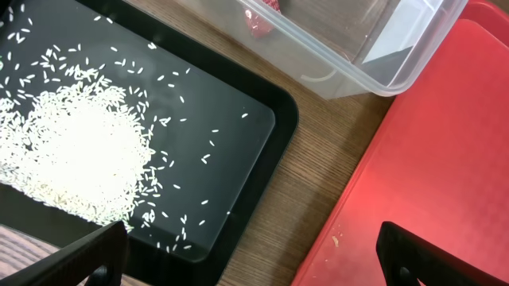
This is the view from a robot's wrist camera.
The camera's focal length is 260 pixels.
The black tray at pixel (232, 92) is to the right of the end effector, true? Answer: no
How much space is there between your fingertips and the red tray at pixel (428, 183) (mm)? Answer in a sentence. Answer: The red tray at pixel (428, 183) is 264 mm away.
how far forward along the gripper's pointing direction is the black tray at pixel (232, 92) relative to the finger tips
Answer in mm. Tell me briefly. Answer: Estimated 169 mm.
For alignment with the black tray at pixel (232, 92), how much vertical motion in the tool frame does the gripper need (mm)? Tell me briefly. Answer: About 8 mm up.
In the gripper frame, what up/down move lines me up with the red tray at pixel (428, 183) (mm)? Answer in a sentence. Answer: The up/down offset of the red tray at pixel (428, 183) from the tool axis, in the gripper's frame, is 90 mm down.
